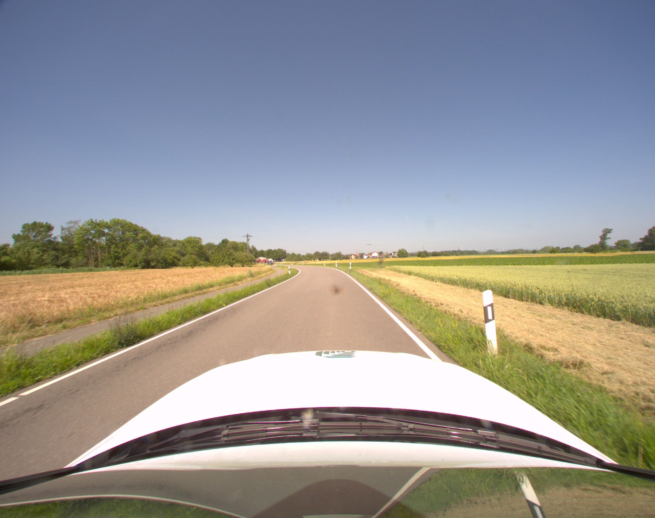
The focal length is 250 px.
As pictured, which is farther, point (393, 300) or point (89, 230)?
point (89, 230)

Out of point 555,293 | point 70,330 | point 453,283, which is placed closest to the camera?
point 70,330

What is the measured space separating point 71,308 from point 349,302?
32.4 ft

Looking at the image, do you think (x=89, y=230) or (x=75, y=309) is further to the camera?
(x=89, y=230)

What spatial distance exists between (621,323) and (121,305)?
17775 millimetres

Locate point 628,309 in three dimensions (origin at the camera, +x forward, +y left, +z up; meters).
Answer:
(7.32, -8.86, -1.53)

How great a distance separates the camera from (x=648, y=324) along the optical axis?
6784 millimetres

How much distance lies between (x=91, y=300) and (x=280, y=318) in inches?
336

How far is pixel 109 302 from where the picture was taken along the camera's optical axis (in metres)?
10.3

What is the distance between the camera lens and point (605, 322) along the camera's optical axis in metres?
7.01

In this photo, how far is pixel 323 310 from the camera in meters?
7.18

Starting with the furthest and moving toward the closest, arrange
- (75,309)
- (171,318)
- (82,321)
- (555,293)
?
(555,293) → (75,309) → (82,321) → (171,318)

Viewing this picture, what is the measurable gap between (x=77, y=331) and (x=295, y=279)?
573 inches

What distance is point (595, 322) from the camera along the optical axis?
7013 mm

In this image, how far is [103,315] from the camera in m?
8.98

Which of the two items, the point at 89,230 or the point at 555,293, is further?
the point at 89,230

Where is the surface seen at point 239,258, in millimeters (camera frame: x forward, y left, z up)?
(74554, 28032, -339)

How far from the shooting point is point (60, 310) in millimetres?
8481

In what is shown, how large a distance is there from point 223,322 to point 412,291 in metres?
9.63

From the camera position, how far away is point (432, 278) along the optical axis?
22.3 m

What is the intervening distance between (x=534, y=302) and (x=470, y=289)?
3922 mm

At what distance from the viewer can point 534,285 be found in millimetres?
11478

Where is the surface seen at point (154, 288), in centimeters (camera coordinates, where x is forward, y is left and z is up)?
(1567, 1139, -195)
